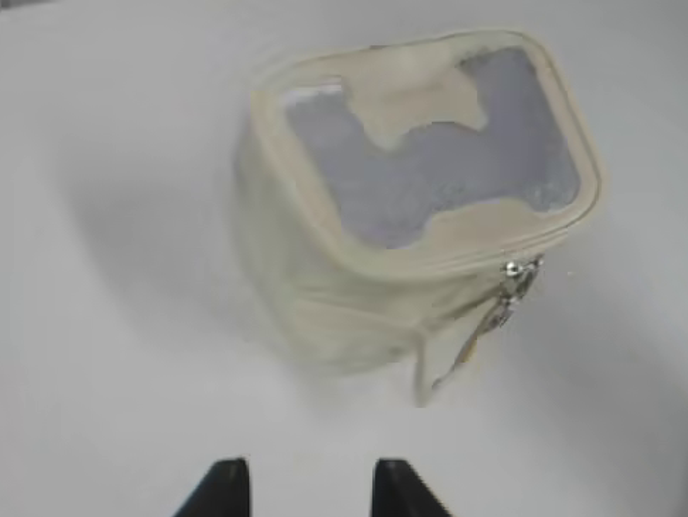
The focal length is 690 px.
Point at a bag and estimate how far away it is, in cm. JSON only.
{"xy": [414, 176], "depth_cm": 35.8}
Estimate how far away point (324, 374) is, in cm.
44.7
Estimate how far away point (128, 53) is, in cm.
54.5
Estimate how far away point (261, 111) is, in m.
0.353
